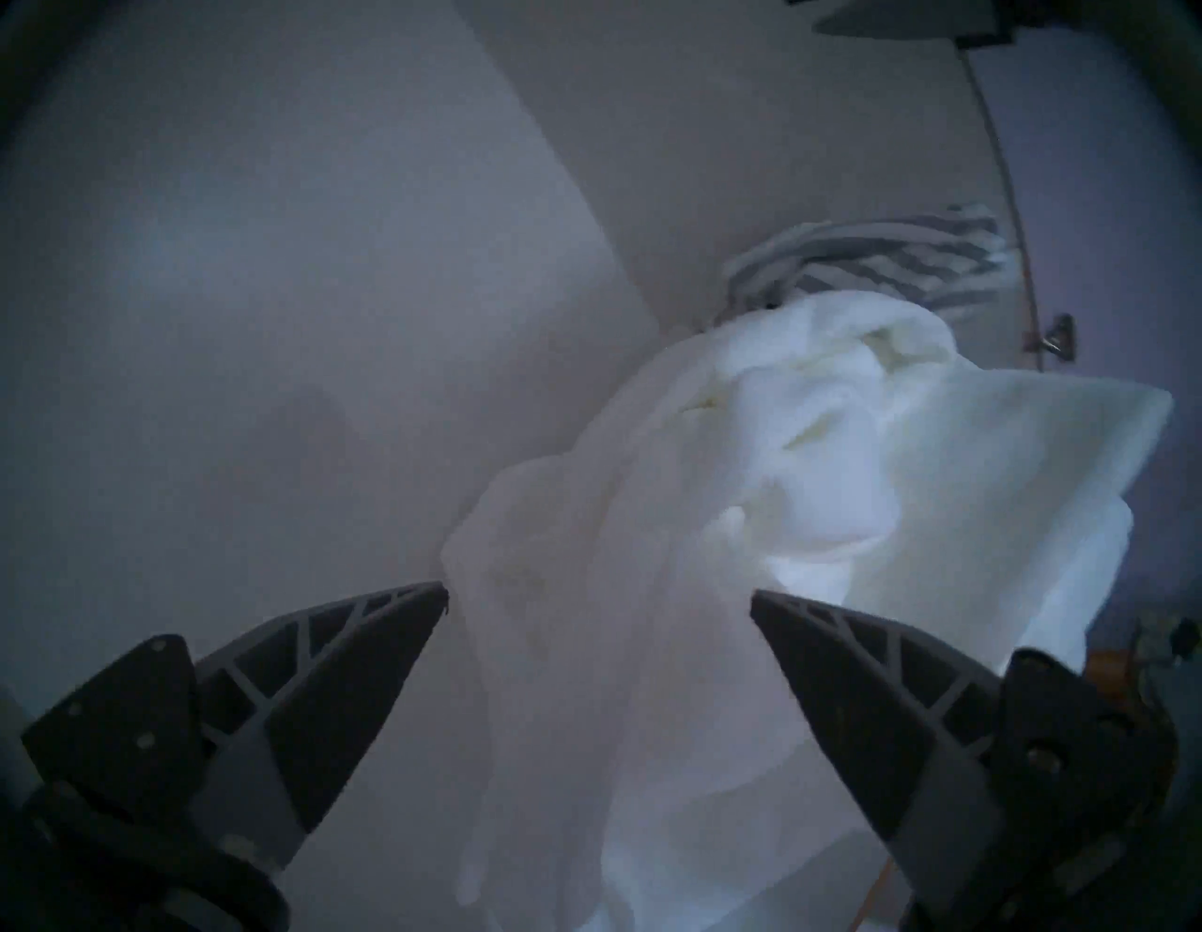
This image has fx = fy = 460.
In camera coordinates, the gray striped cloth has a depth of 35 cm.
